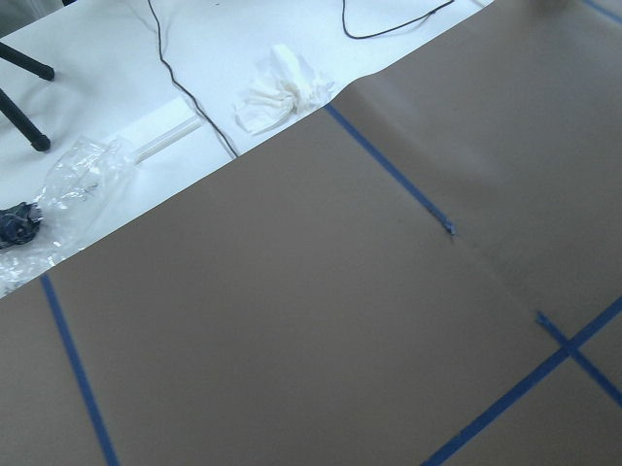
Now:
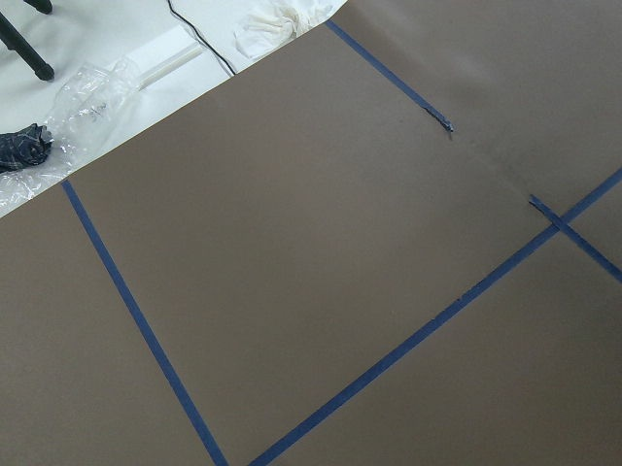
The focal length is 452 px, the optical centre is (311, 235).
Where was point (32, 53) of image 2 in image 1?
[29, 126]
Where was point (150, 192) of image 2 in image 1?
[131, 292]
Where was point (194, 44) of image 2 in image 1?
[194, 117]
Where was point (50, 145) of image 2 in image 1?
[38, 223]
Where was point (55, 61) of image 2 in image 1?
[54, 131]
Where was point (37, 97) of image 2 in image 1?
[33, 168]
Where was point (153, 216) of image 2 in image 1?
[132, 320]
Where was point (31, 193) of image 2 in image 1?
[14, 278]
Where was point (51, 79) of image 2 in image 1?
[47, 149]
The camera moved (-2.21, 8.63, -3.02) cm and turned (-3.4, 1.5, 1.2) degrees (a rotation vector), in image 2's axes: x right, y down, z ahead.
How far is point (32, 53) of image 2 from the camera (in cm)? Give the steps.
Same point in image 1: (29, 126)
Lens distortion: small
Without the rotation = (29, 126) rotated by (3.4, -1.5, -1.2) degrees = (5, 101)
Parallax in y = 101 - 53 = 48 px
Pixels from centre = 101 - 235 = -134 px
Depth = (focal length * move down - pixels from centre * move ahead) / parallax = (452 * 8.63 - (-134) * (-3.02)) / 48 = (3900.76 - 404.68) / 48 = 3496.08 / 48 = 72.8 cm
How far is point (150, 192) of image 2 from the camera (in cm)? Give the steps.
Same point in image 1: (131, 292)
Lens distortion: small
Without the rotation = (131, 292) rotated by (3.4, -1.5, -1.2) degrees = (119, 269)
Parallax in y = 269 - 192 = 77 px
Pixels from centre = 269 - 235 = 34 px
Depth = (focal length * move down - pixels from centre * move ahead) / parallax = (452 * 8.63 - 34 * (-3.02)) / 77 = (3900.76 - (-102.68)) / 77 = 4003.44 / 77 = 52.0 cm
